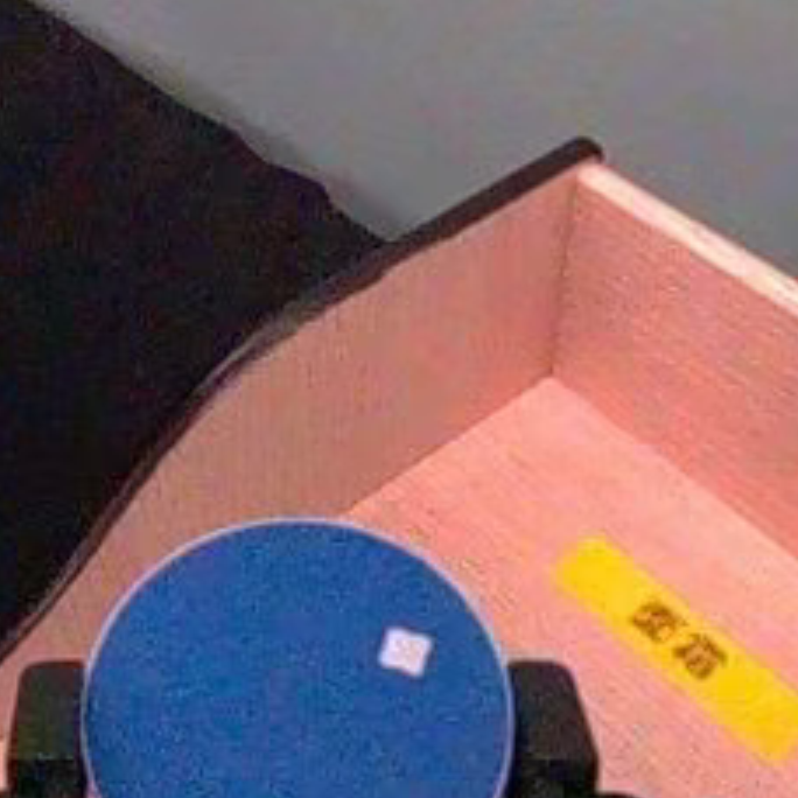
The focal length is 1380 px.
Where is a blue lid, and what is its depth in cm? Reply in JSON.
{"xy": [299, 705], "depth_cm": 15.0}
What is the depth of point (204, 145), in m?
0.493
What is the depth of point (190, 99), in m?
0.528
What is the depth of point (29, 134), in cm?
50.5
